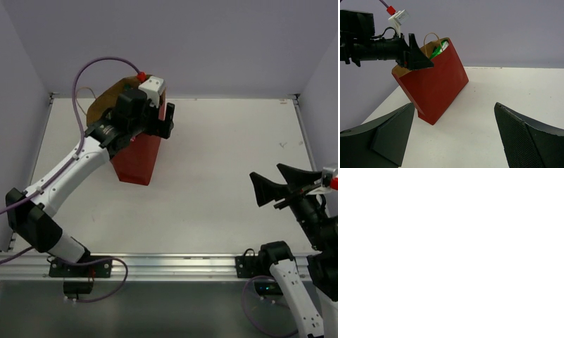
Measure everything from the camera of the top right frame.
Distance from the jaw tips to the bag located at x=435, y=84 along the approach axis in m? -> Close to 0.283 m.
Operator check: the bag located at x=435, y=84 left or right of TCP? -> Left.
